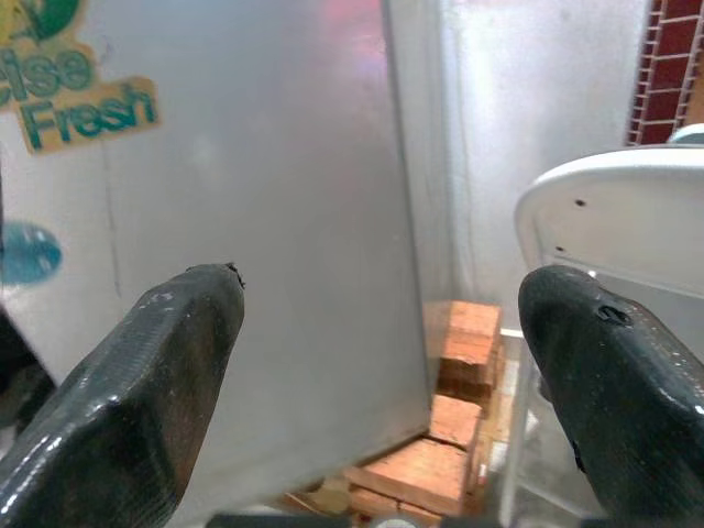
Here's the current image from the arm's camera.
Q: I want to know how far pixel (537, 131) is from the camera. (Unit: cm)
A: 85.5
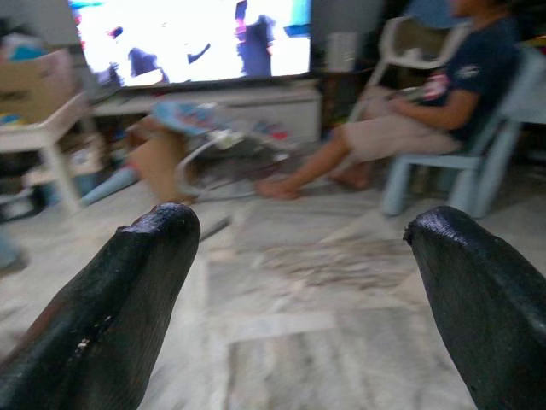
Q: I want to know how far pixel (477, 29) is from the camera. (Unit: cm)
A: 111.4
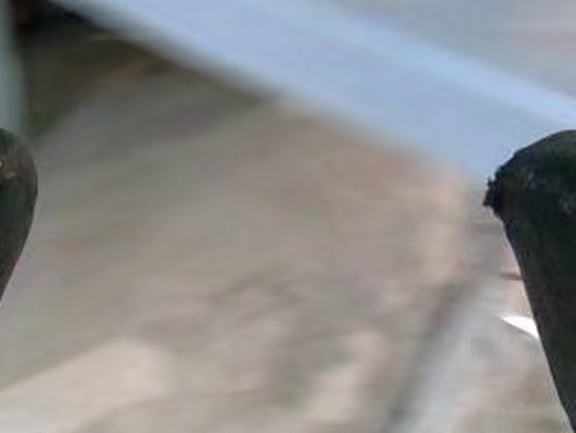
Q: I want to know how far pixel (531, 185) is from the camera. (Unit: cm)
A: 9.9
